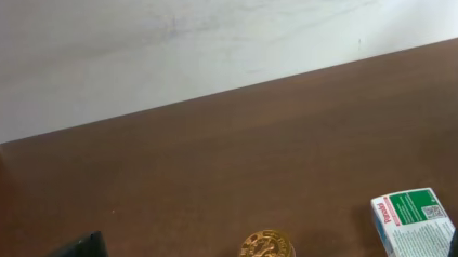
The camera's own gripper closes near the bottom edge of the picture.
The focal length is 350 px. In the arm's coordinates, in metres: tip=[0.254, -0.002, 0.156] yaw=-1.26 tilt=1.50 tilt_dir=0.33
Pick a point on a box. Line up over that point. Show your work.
Box: at (411, 219)
Where the gripper would land: below the picture
Offset right in the picture ≈ 0.071 m
Offset up in the picture ≈ 0.129 m
Picture right, in the arm's axes = (cos(yaw), sin(yaw)) = (cos(-1.26), sin(-1.26)) = (0.306, -0.952)
Picture up, in the arm's axes = (-sin(yaw), cos(yaw)) = (0.952, 0.306)
Move = offset right × picture right + offset up × picture up = 0.071 × (0.306, -0.952) + 0.129 × (0.952, 0.306) = (0.145, -0.028) m
New position = tip + move = (0.254, -0.002) + (0.145, -0.028) = (0.399, -0.030) m
Length of the move = √(0.145² + (-0.028)²) = 0.148 m
Lined up before the move (within 0.02 m)? 0.148 ≥ 0.02, so no
